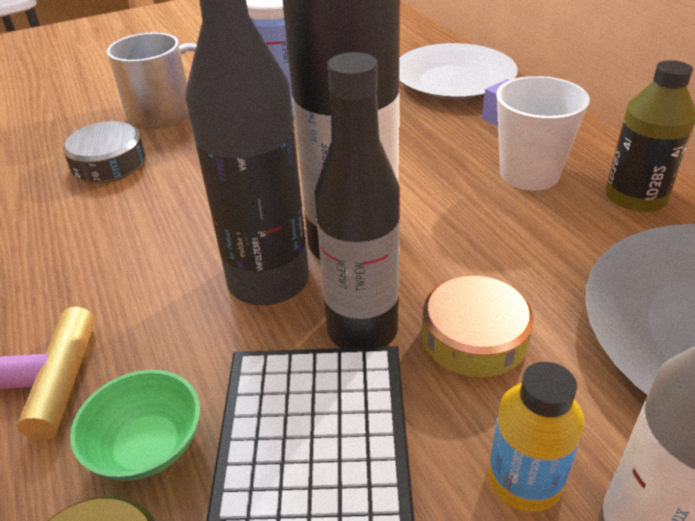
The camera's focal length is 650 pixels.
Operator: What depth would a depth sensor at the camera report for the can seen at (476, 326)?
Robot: 0.491 m
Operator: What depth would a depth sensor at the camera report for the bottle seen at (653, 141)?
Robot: 0.597 m
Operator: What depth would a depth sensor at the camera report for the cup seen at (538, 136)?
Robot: 0.630 m
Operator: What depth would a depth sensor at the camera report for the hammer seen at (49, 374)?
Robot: 0.484 m
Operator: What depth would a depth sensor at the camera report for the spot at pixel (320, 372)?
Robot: 0.490 m
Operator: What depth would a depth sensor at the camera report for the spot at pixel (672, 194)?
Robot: 0.666 m
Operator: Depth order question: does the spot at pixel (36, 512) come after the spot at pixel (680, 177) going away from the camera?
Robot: no
